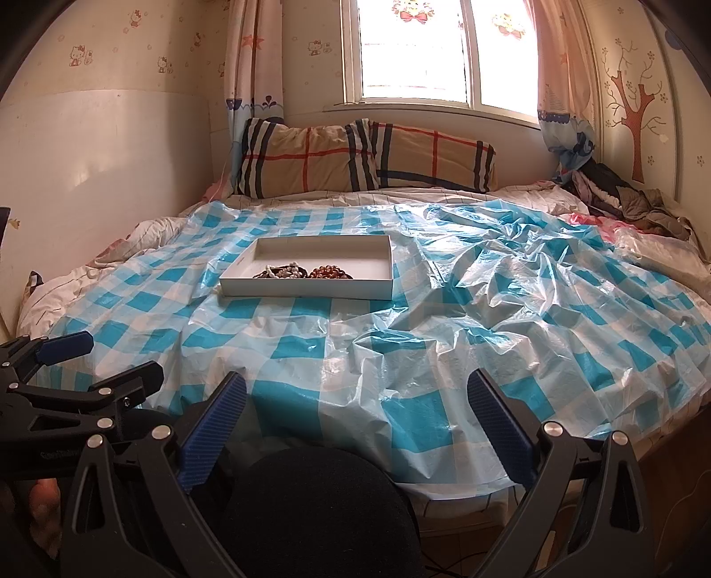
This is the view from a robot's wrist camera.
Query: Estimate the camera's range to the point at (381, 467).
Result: Approx. 0.181 m
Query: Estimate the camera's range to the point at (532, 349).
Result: Approx. 0.258 m
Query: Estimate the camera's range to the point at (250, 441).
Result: Approx. 0.196 m
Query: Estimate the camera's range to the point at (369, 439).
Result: Approx. 0.188 m
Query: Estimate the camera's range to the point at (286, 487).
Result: Approx. 0.143 m
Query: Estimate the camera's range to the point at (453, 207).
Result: Approx. 0.874 m
